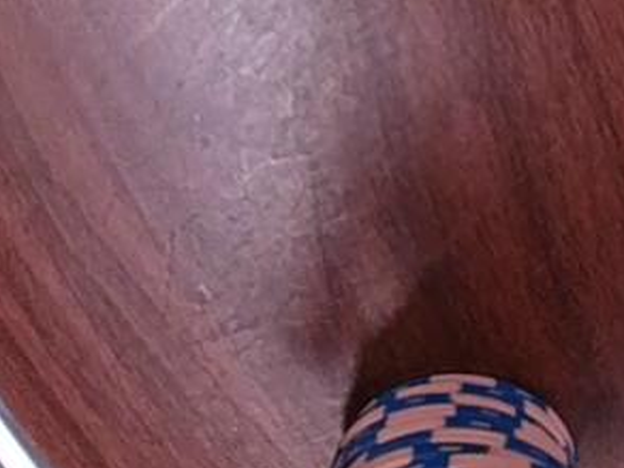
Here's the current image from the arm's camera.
how much farther the surface at (114, 466) is than the surface at (454, 355):
1.1 inches
the surface at (248, 52) camera range:
4.0 inches
depth of the surface at (620, 88):
3.6 inches
the surface at (407, 219) depth from viewpoint:
4.1 inches
camera range to the surface at (498, 347):
4.3 inches
depth of the surface at (603, 60):
3.5 inches
